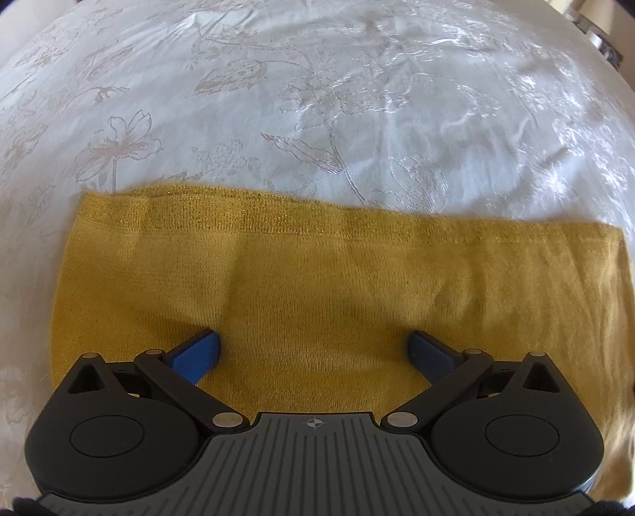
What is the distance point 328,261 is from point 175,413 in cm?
9.1

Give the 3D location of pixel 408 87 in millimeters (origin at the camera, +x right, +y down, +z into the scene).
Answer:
(71, -134, 185)

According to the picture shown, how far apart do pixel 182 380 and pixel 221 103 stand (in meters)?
0.169

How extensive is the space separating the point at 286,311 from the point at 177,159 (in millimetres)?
107

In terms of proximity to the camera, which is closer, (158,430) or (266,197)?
(158,430)

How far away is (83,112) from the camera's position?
169 millimetres

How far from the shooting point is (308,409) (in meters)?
0.109

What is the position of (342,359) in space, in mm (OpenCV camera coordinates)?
(12, 38, 117)

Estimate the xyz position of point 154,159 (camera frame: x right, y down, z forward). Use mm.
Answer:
(-94, -63, 148)

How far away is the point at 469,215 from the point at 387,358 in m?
0.093

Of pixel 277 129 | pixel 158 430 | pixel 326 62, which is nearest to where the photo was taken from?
pixel 158 430

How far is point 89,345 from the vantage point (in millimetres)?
108

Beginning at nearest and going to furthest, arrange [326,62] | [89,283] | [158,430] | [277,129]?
[158,430] < [89,283] < [277,129] < [326,62]

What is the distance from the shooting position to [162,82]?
17.8 cm

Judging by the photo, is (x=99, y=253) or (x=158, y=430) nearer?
(x=158, y=430)

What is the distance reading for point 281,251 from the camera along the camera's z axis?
0.435 ft

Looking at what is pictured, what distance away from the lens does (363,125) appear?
6.52 inches

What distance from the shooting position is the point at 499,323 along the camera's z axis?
125 millimetres

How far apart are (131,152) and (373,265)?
159 millimetres

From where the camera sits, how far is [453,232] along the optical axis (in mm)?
143

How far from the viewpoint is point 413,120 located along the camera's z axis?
0.562 ft

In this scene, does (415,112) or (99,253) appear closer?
(99,253)

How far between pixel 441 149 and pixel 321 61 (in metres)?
0.118
